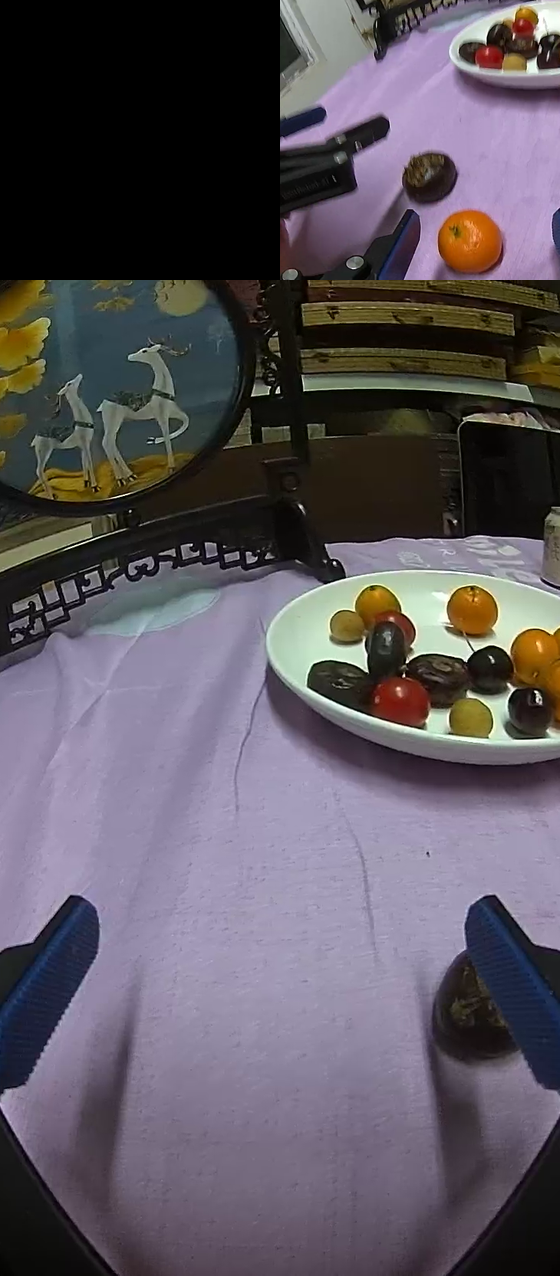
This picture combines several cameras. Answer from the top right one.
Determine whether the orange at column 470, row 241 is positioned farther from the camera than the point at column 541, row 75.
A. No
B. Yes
A.
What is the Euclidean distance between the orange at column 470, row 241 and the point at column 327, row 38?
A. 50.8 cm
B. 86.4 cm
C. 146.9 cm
C.
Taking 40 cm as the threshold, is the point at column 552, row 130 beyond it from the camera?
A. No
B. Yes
A.
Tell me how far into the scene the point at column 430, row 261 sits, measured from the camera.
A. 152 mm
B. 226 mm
A.
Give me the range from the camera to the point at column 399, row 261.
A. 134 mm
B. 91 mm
B.
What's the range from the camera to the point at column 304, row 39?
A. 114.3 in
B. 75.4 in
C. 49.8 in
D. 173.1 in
C.
